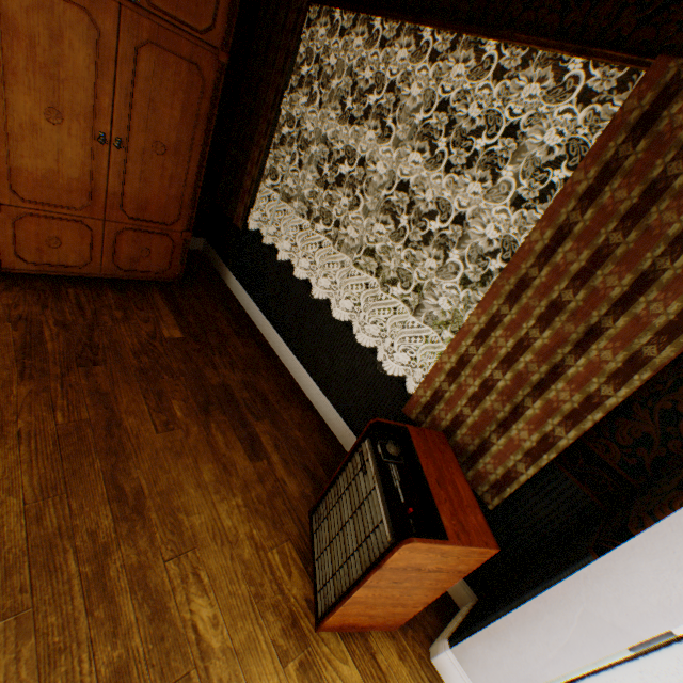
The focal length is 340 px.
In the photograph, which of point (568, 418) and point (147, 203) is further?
point (147, 203)

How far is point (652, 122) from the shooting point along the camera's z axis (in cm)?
125

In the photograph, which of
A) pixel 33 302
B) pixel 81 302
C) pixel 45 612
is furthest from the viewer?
pixel 81 302

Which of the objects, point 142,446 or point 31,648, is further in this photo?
point 142,446

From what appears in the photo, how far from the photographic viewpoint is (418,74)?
2193 mm

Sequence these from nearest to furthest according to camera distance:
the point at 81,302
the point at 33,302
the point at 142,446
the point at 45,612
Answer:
the point at 45,612, the point at 142,446, the point at 33,302, the point at 81,302

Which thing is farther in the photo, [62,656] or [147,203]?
[147,203]

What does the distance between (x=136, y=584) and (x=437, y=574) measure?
1.33 m

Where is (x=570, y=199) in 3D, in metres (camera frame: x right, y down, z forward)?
(0.97, -0.61, 1.45)

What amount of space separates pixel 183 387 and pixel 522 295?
2278 millimetres

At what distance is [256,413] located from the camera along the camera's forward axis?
261cm

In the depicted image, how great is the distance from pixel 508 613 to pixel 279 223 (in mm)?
8154

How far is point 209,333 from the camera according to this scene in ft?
10.3

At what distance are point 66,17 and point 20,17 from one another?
22cm

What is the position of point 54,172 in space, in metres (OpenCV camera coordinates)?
(-2.02, -1.19, 2.40)

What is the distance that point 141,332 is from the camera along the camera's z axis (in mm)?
2781

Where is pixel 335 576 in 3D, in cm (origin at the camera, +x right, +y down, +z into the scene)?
(-3, 114, 166)

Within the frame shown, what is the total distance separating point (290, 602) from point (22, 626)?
1067 mm

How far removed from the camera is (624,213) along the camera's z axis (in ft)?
4.34

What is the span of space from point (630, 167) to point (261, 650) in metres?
2.53

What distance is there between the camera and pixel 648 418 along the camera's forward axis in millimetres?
1397

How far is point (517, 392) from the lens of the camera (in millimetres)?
1677

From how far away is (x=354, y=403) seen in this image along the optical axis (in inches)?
102
